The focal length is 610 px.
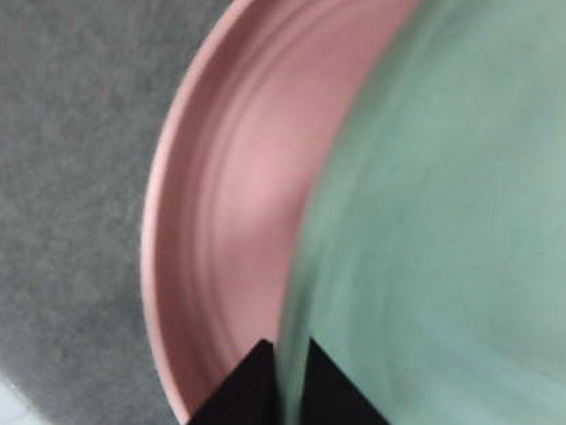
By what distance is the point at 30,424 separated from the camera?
192 mm

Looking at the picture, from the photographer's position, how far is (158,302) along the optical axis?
171 millimetres

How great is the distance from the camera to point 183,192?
6.71 inches

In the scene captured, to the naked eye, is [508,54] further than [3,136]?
No

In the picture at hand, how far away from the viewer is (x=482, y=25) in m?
0.12

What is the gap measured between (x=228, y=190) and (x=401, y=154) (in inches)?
2.86

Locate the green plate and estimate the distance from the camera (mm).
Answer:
[519,242], 142 mm

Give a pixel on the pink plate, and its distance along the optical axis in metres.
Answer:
(232,202), 0.183 metres

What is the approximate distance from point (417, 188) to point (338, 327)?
3.3cm

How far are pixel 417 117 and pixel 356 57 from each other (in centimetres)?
7.0

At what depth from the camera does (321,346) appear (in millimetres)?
116

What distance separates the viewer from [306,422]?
100 millimetres

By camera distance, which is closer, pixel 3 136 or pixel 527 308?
pixel 527 308

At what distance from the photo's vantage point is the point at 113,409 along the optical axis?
19.7 cm

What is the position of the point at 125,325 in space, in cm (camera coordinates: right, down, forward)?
(-5.0, 3.6, 19.3)

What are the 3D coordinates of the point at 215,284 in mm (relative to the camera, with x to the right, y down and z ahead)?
(-21, 22, 185)

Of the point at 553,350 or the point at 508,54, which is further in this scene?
the point at 553,350

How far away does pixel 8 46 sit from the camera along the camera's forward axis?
0.576 ft

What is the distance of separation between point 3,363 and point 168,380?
55mm
